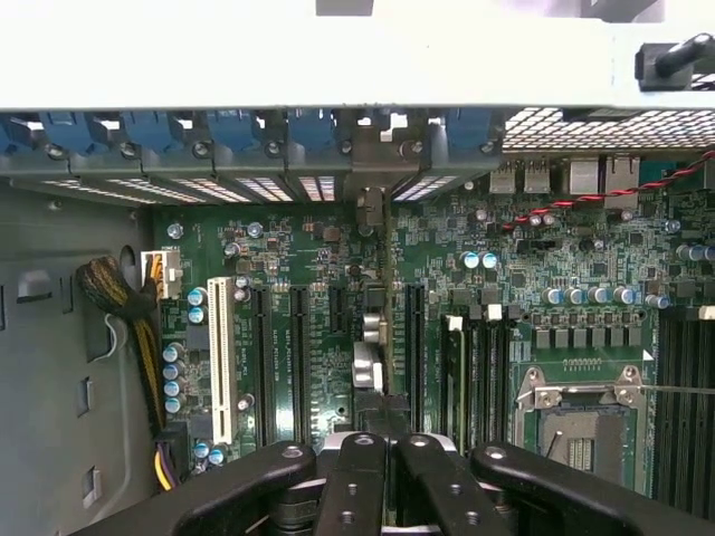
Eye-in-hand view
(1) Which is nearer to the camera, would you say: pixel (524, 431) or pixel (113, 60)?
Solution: pixel (113, 60)
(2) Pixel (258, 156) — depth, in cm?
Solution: 12.4
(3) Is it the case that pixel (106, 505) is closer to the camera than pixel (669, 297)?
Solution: yes
